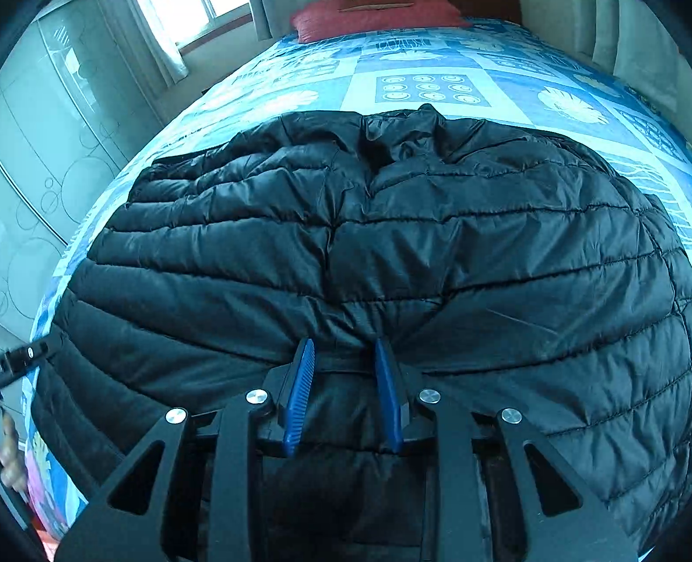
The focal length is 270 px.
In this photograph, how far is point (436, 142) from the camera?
170mm

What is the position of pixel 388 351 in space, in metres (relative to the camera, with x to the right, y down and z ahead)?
(0.018, 0.029, 0.109)

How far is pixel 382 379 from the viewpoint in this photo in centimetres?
9.5

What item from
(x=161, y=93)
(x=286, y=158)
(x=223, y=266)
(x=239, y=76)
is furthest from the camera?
(x=161, y=93)

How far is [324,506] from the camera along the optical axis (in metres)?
0.084

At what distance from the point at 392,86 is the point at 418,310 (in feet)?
1.225

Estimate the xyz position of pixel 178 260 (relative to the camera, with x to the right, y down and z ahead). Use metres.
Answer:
(-0.105, -0.013, 0.146)

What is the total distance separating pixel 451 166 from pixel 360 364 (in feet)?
0.435

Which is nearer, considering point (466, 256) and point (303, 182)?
point (466, 256)

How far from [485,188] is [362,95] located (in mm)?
282

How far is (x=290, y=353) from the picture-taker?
4.99 inches

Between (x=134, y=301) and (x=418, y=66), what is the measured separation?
21.65 inches

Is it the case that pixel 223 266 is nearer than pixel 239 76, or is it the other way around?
pixel 223 266

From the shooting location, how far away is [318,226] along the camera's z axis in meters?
0.146

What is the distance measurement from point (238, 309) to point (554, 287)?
170 millimetres

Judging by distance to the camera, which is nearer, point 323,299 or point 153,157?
point 323,299

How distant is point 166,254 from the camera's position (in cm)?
14.9

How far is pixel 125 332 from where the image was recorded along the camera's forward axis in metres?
0.138

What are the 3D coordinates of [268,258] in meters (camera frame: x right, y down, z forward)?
(-0.040, -0.011, 0.137)

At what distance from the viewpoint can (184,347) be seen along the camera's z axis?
13.3 centimetres

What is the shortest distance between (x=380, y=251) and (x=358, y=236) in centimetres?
1.4

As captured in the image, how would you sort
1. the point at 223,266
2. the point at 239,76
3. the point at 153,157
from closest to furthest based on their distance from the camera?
the point at 223,266 < the point at 153,157 < the point at 239,76

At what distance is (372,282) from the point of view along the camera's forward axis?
13.0cm
